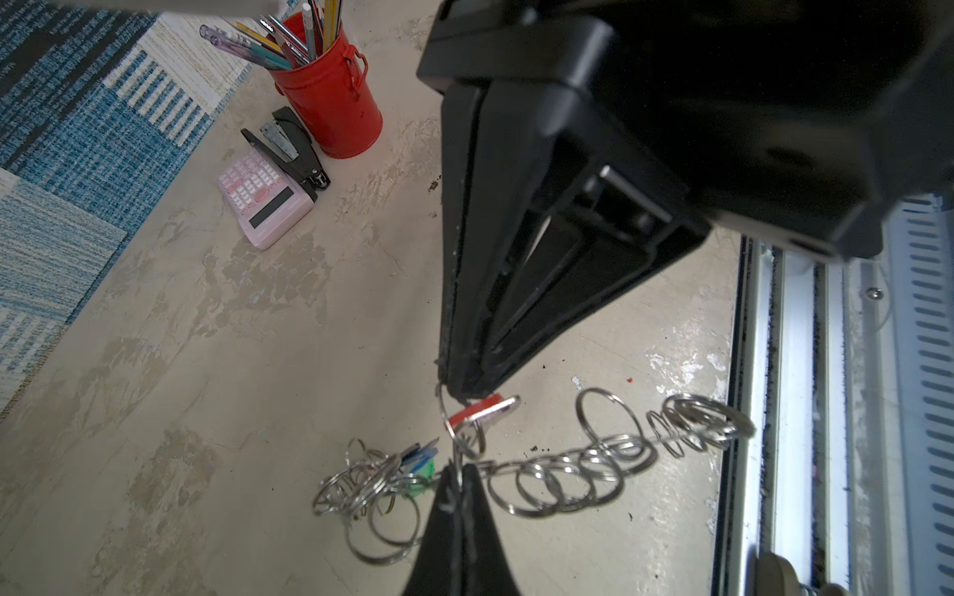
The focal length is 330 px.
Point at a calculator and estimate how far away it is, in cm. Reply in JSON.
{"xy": [270, 201], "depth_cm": 41.0}
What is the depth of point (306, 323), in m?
0.357
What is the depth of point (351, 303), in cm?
35.5
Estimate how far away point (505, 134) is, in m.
0.062
